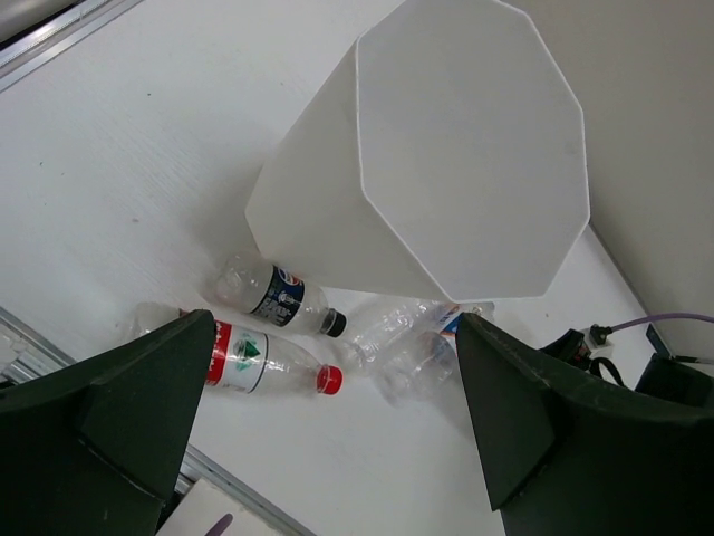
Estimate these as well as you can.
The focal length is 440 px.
If the robot's other arm moved the bottle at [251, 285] into line with this gripper, toward which side of the image would it move it?
A) right B) left
A
Based on the image, should the gripper go left or right to approach the white octagonal bin at [427, 178]?
A) left B) right
B
Does the white octagonal bin at [427, 178] need to move down or up in the image so that it reaches the bottle?
A) up B) down
B
